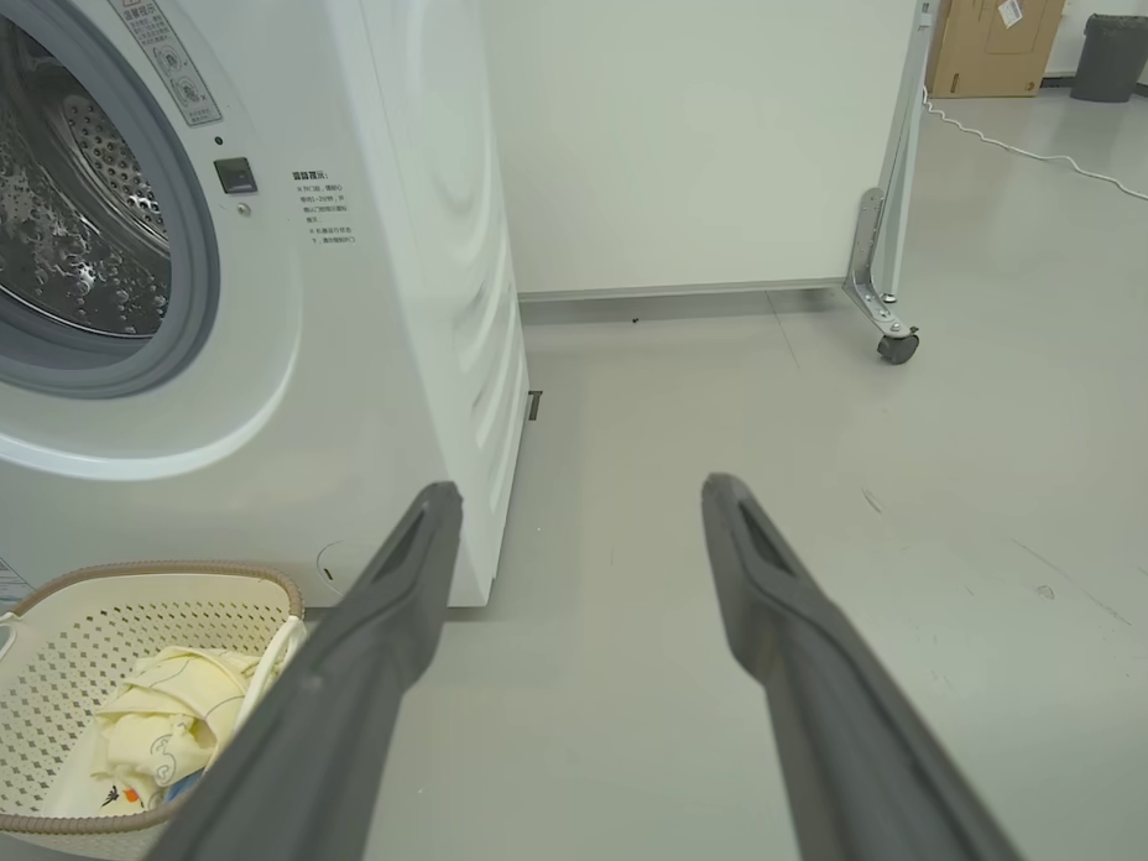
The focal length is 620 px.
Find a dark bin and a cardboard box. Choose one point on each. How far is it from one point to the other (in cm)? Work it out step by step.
Dark bin: pixel (1117, 58), depth: about 229.3 cm
Cardboard box: pixel (998, 32), depth: about 230.6 cm
Difference across the image: about 48.4 cm
Depth difference = 230.6 - 229.3 = 1.3 cm
Straight-line distance = sqrt(difference across the image^2 + depth difference^2) = sqrt(48.4^2 + 1.3^2) = 48.4 cm
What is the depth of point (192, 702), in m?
0.478
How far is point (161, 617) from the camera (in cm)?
58.4
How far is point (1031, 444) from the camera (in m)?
0.795
